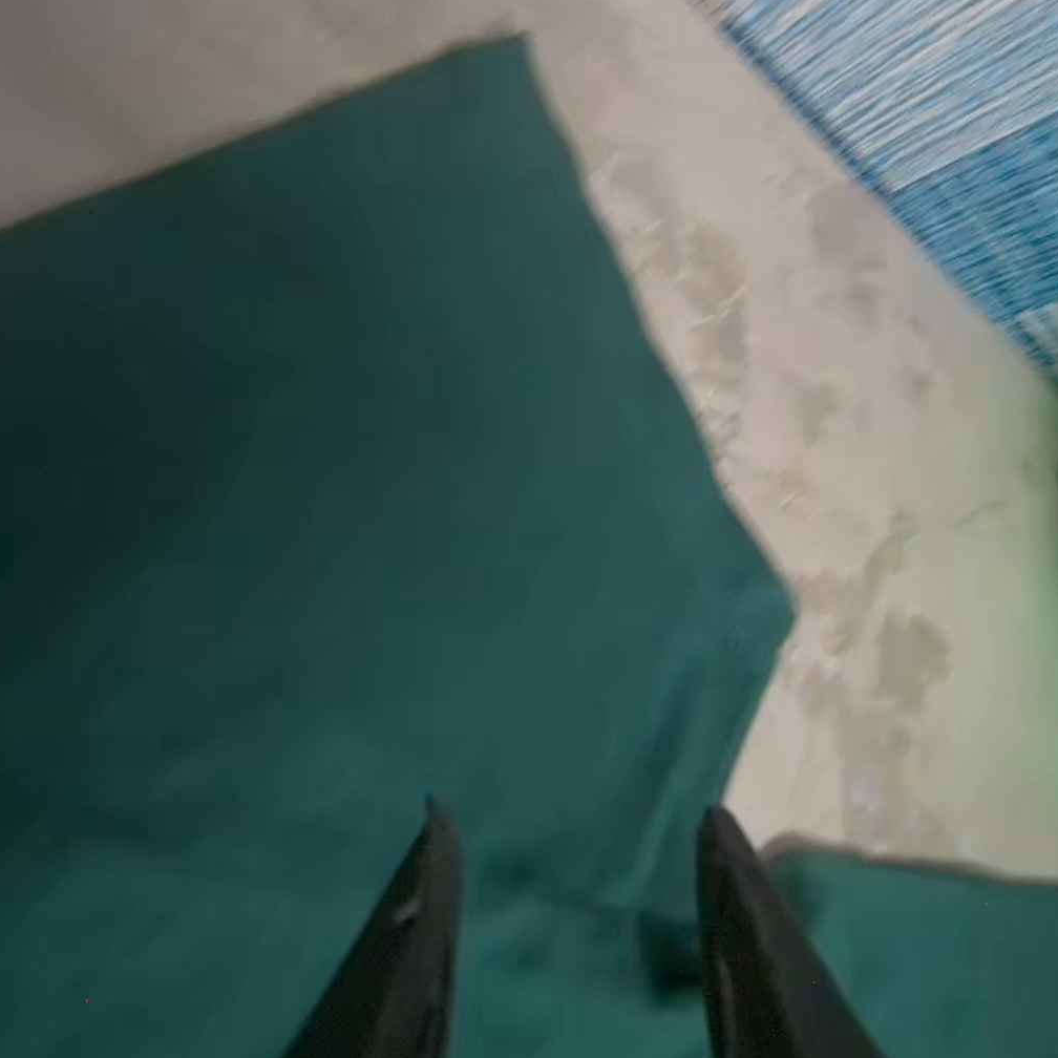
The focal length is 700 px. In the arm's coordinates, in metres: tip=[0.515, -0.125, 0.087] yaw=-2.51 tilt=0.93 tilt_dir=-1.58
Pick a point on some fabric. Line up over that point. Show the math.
Fabric: at (202, 525)
Spot straight below the gripper: (366, 766)
Error right in the image ~ -0.036 m
Error up in the image ~ 0.045 m
Image right, in the arm's axes = (cos(yaw), sin(yaw)) = (cos(-2.51), sin(-2.51)) = (-0.807, -0.590)
Image up, in the arm's axes = (-sin(yaw), cos(yaw)) = (0.590, -0.807)
Move = error right * image right + error up * image up = -0.036 * (-0.807, -0.590) + 0.045 * (0.590, -0.807) = (0.056, -0.015) m
Target = tip + move = (0.515, -0.125) + (0.056, -0.015) = (0.571, -0.140) m
Length of the move = sqrt(0.056**2 + (-0.015)**2) = 0.058 m
Lined up already (within 0.02 m)? 0.058 >= 0.02, so no
